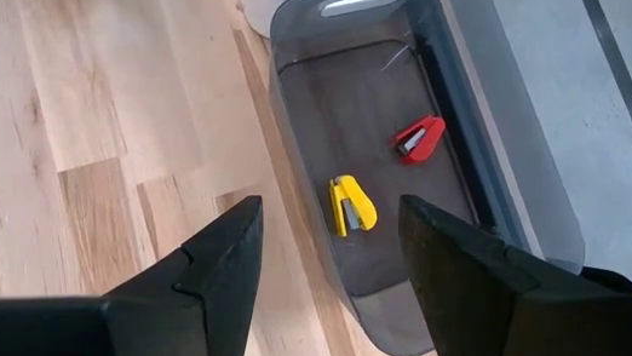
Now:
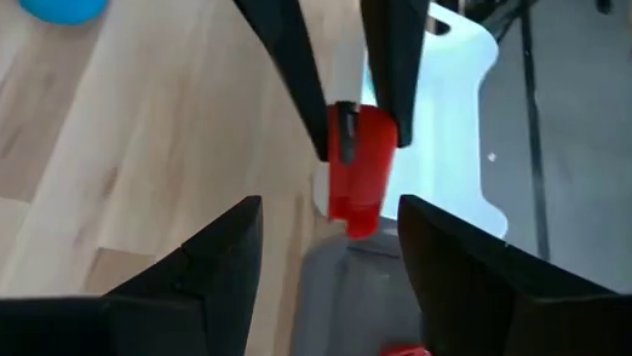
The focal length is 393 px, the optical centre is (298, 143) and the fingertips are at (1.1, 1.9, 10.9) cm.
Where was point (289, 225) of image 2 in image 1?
[240, 65]
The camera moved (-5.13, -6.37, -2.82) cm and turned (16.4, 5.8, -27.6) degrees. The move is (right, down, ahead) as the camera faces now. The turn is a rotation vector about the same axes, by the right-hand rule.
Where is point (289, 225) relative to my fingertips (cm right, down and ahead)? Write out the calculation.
In image 1: (240, 65)
Lens distortion: small
Without the rotation = (240, 65) rotated by (-16.4, -5.8, 27.6) degrees = (218, 147)
Shift in y = 147 − 225 = -78 px
Pixels from centre = 147 − 143 = 4 px
Depth = (focal length × move down − pixels from centre × move ahead) ÷ shift = (393 × (-6.37) − 4 × (-2.82)) ÷ (-78) = (-2503.41 − (-11.28)) ÷ (-78) = -2492.13 ÷ (-78) = 32.0 cm
Right of the camera = (x − centre x) × depth ÷ focal length = (289 − 298) × 32.0 ÷ 393 = -0.7 cm
Down from the camera = (y − centre y) × depth ÷ focal length = (225 − 143) × 32.0 ÷ 393 = 6.7 cm
Offset = (right, down, depth) − fingertips = (-0.7, 6.7, 32.0) − (1.1, 1.9, 10.9) = (-1.8, 4.8, 21.1) cm
Between the fingers? no
